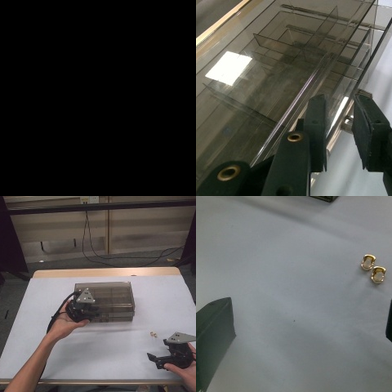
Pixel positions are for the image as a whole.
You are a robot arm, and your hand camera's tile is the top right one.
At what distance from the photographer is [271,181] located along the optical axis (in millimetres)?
52

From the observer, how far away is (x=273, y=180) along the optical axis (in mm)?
52

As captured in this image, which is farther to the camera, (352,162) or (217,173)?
(352,162)

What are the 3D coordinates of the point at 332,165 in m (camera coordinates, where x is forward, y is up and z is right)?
(0.192, -0.075, 0.043)

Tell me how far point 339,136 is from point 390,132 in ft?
0.459

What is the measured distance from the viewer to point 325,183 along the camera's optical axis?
0.185 meters

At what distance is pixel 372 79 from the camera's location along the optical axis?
23.1 cm

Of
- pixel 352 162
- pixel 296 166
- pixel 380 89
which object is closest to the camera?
pixel 296 166

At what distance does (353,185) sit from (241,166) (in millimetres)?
155

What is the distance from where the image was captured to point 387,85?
0.222 meters

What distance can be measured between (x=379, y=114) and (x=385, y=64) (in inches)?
7.58

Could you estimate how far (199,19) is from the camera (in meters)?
1.331

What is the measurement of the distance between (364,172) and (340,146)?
0.124 ft

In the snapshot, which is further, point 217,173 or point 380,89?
point 380,89

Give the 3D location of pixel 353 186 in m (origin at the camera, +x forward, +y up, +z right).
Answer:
(0.176, -0.092, 0.062)

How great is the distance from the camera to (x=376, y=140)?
7.1 centimetres

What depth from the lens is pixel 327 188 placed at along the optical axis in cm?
18.3
